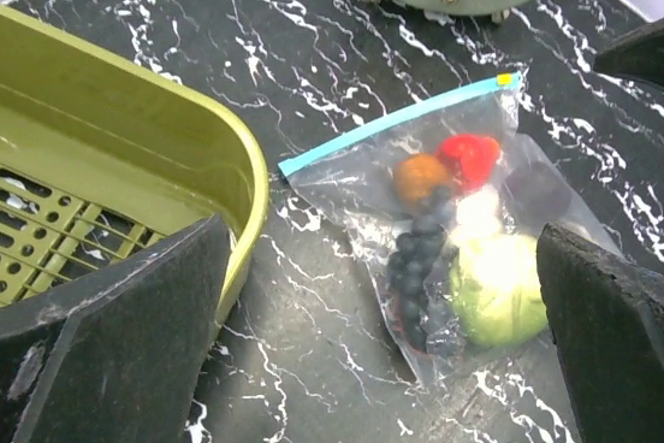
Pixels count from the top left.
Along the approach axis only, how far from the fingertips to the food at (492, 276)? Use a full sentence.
Projected onto the approach axis, the distance from the fingertips to the food at (492, 276) comes to 11.7 cm.

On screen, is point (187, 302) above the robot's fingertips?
No.

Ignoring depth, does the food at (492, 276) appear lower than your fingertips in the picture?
Yes.

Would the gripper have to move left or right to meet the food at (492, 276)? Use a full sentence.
The lateral correction needed for the food at (492, 276) is to the right.

